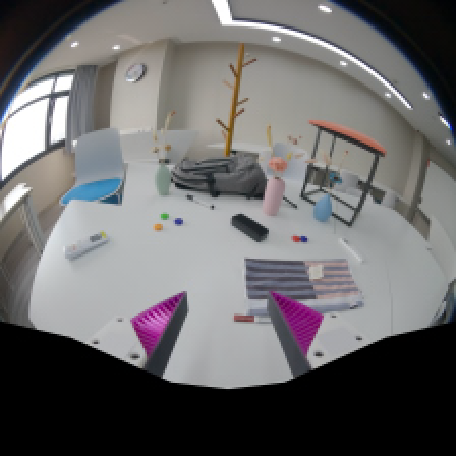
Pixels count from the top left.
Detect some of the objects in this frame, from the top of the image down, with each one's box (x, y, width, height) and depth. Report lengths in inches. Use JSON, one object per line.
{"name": "blue white chair", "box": [59, 128, 65, 78], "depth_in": 37.3}
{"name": "blue white chair", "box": [265, 142, 44, 41], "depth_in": 66.3}
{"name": "gray backpack", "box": [171, 155, 96, 45], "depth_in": 30.9}
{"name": "green vase", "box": [155, 163, 16, 32], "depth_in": 27.5}
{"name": "blue white chair", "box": [334, 169, 26, 24], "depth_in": 82.0}
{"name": "pink vase", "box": [263, 177, 22, 39], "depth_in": 26.5}
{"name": "blue vase", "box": [314, 193, 18, 29], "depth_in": 28.3}
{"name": "white remote control", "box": [63, 232, 45, 27], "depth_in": 14.6}
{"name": "white marker", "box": [340, 238, 24, 25], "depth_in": 23.6}
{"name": "striped cloth", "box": [244, 259, 120, 55], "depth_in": 15.8}

